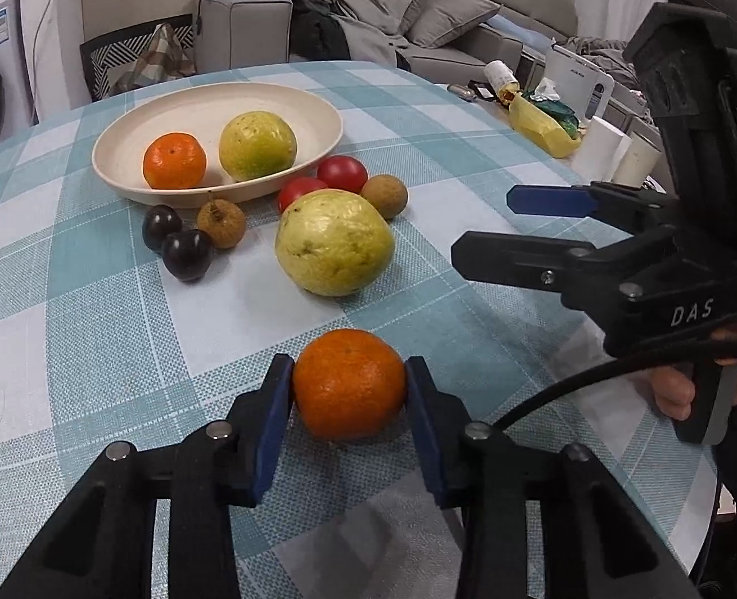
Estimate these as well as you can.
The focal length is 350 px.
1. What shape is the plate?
The plate is round.
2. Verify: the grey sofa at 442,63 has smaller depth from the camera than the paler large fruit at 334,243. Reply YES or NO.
NO
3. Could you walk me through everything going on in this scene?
A black gripper holds an orange citrus fruit above a table covered with a teal and white checked cloth, and a second gripper reaches in from the right. Behind the held fruit are a yellow-green fruit, small red, brown and dark round ones, and a cream plate with an orange fruit and another yellow-green one. Further back there is a grey sofa with cushions and some clutter, including a yellow bag.
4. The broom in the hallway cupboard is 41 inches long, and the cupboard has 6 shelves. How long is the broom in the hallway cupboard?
The broom is 41 inches long.
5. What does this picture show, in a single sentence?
It shows a black gripper holding an orange citrus fruit over a checked tablecloth, with more fruit and a plate behind it.
